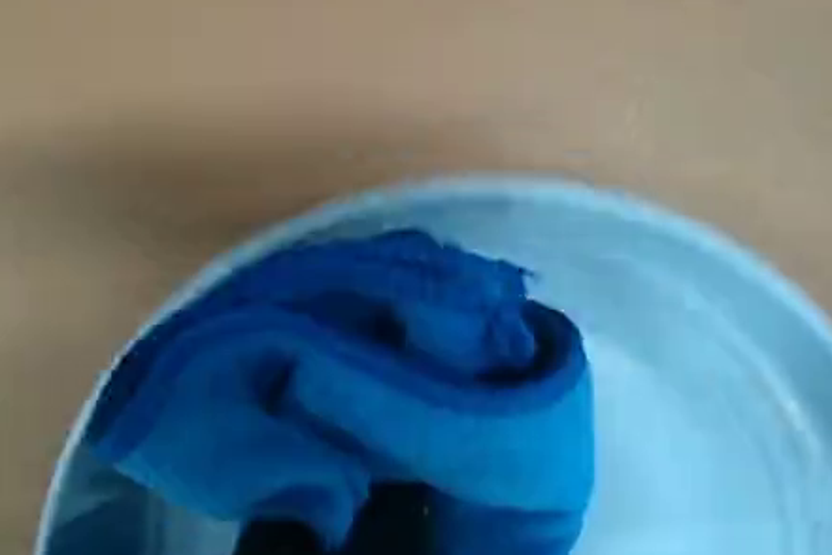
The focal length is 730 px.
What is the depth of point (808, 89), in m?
0.168
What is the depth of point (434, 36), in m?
0.168
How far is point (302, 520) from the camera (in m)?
0.129
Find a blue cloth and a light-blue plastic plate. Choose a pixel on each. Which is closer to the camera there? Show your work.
Blue cloth: at (342, 365), depth ~ 13.8 cm
Light-blue plastic plate: at (757, 535), depth ~ 17.3 cm
Depths: 13.8 < 17.3
Answer: blue cloth
